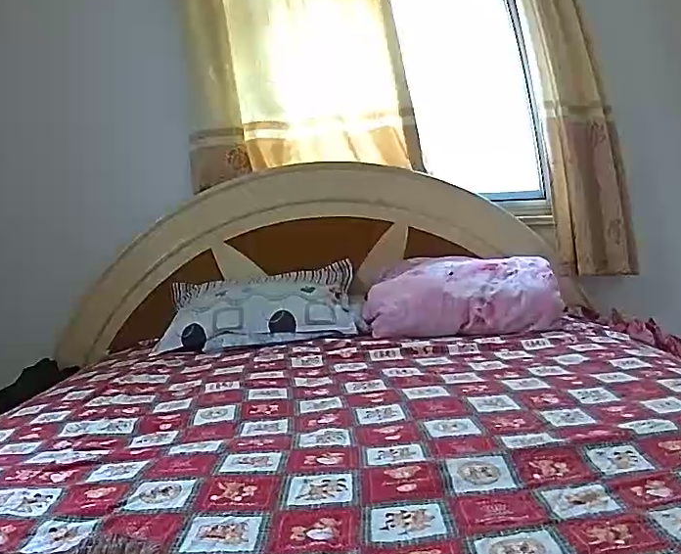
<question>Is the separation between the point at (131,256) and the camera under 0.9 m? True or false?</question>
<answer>false</answer>
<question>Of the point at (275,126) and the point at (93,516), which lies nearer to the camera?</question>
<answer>the point at (93,516)</answer>
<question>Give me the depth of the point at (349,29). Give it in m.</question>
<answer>2.00 m</answer>
